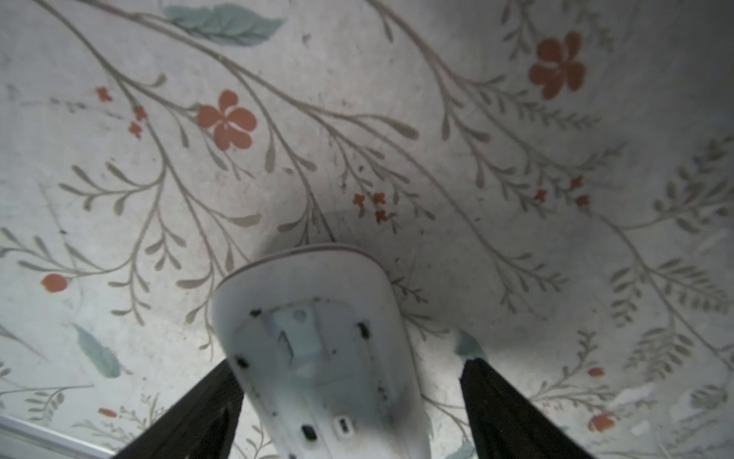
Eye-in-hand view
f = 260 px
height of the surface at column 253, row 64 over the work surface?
0.0 cm

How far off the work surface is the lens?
7.8 cm

